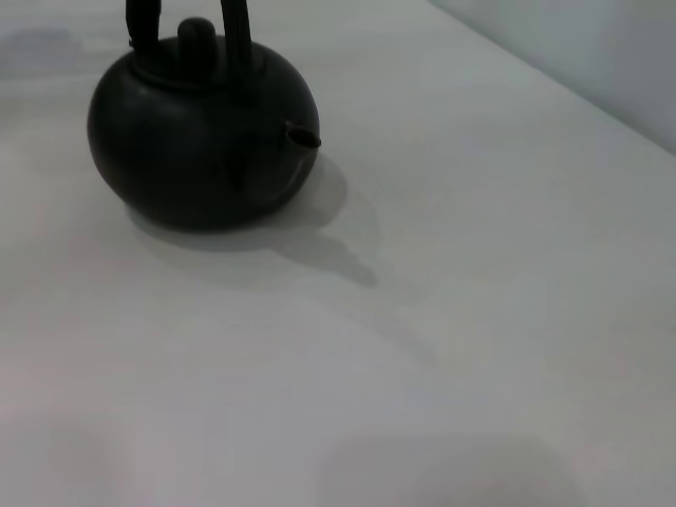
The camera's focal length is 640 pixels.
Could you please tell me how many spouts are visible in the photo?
There is one spout visible.

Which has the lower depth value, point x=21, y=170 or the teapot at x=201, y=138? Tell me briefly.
Should be the teapot at x=201, y=138.

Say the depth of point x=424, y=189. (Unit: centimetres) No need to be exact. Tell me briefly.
Around 42 cm.

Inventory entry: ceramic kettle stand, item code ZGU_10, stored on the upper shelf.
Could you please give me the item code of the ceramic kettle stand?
ZGU_10

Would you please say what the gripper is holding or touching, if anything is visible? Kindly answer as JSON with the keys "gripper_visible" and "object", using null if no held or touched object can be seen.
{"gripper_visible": false, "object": null}

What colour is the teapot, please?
The teapot is black.

